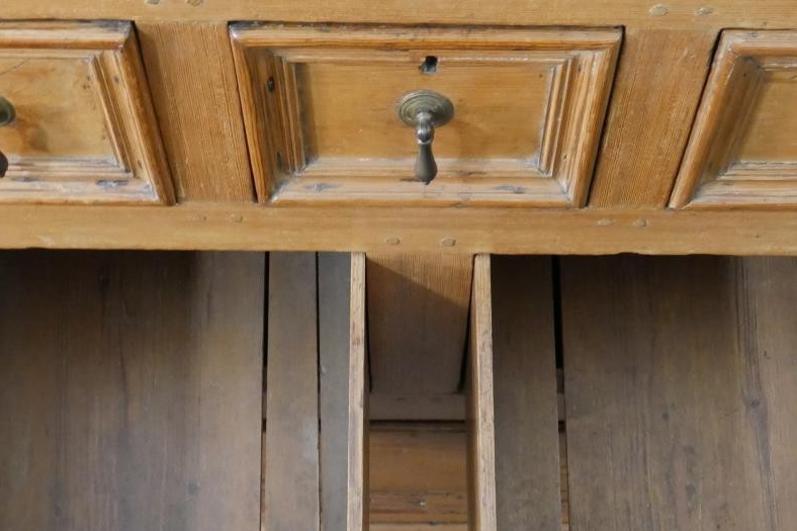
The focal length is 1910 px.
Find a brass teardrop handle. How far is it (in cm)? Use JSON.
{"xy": [425, 126], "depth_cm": 133.9}
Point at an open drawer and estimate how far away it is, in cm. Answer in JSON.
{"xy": [723, 489], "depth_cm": 168.1}
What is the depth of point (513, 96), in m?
1.352
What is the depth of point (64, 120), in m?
1.375
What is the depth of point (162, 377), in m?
1.711
